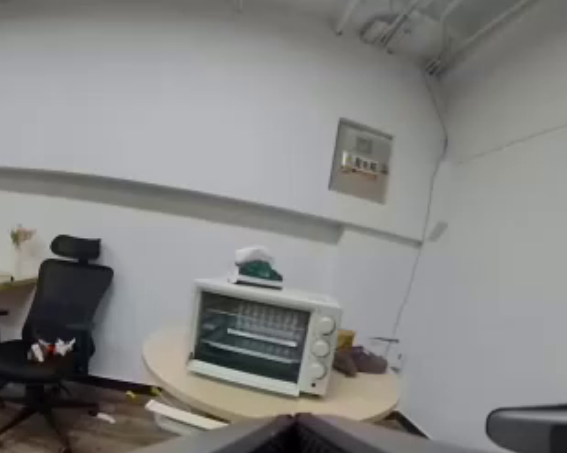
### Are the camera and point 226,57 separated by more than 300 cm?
no

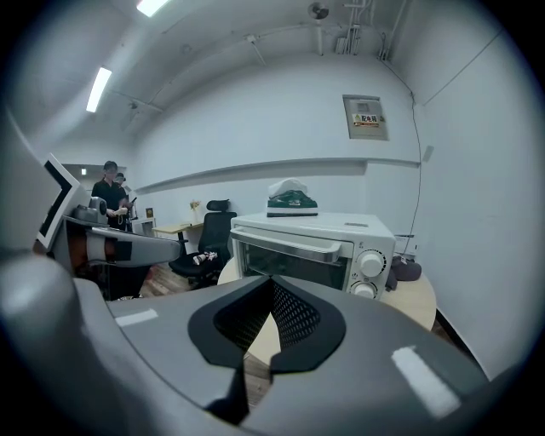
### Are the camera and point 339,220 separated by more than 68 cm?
no

